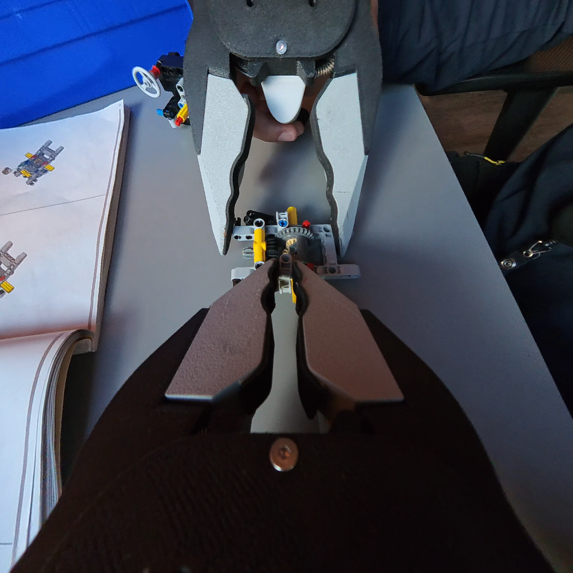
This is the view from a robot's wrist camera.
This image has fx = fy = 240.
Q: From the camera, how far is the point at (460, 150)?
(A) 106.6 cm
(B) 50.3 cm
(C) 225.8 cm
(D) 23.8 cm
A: A
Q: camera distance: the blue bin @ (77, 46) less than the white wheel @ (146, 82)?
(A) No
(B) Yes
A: A
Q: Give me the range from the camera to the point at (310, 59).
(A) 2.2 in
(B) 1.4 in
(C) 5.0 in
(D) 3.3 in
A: C
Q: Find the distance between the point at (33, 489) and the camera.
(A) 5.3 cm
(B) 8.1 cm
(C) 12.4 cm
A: C
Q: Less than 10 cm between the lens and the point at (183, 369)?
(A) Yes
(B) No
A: A
